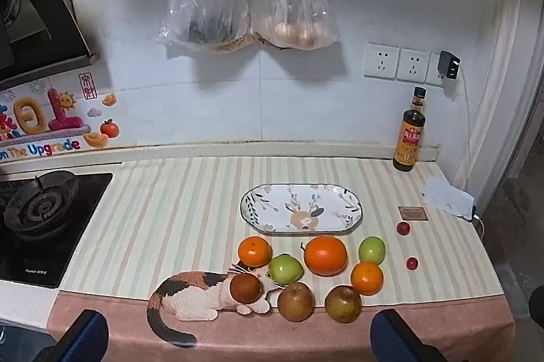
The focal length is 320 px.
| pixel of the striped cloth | (173, 219) |
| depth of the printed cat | 58.4 cm |
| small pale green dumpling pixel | not in view |
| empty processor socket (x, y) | not found |
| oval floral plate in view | yes |
